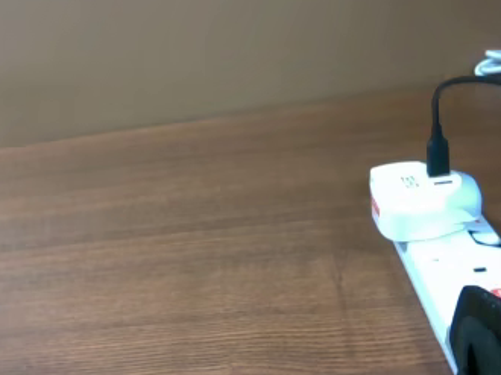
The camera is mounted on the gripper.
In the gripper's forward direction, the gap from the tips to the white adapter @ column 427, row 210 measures 0.199 metres.
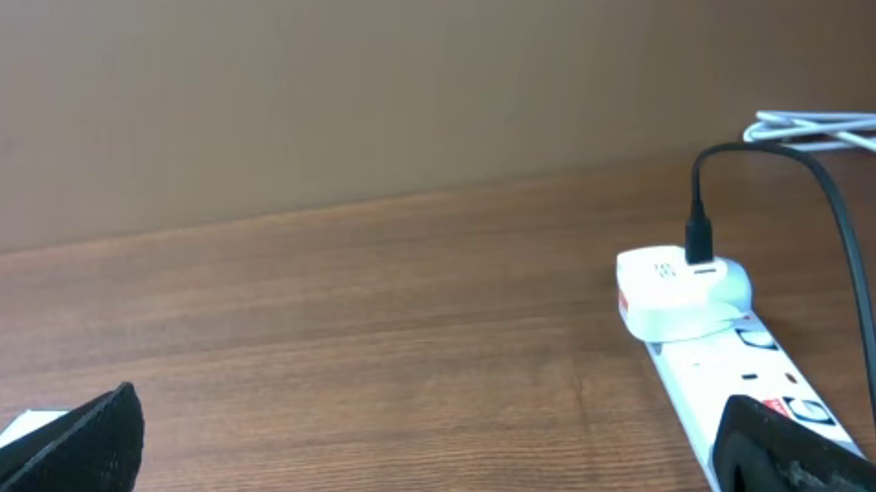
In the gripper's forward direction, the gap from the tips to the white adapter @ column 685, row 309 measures 0.198 metres.
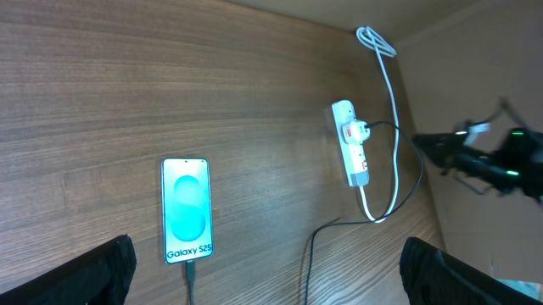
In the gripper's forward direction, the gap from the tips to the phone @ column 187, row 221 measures 0.237 metres.
